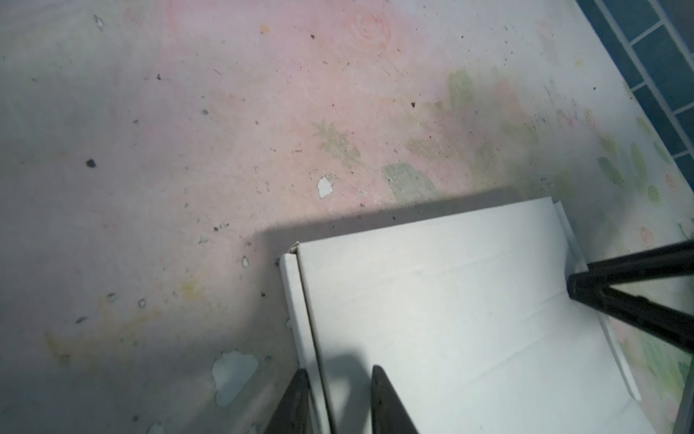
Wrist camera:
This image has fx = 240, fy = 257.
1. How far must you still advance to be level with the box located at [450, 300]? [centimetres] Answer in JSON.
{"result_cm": 3.4}
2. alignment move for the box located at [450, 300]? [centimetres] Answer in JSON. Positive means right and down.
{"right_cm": 5.8, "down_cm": -0.6}
